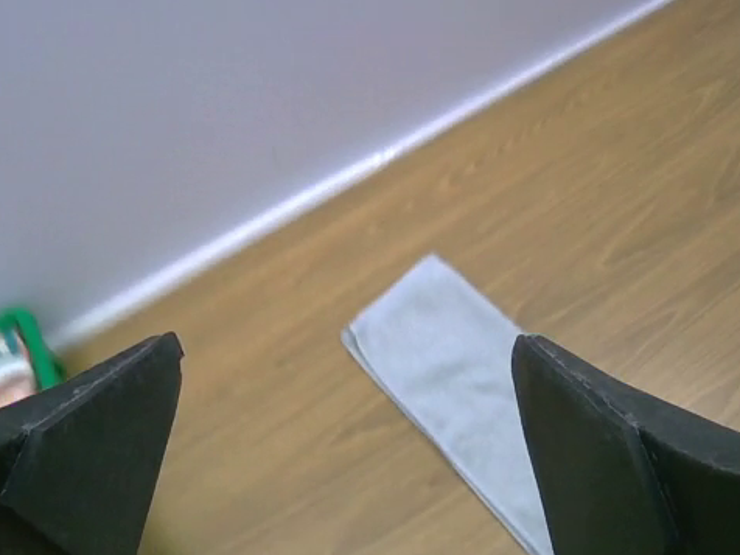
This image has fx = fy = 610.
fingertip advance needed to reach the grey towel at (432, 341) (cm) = 21.8
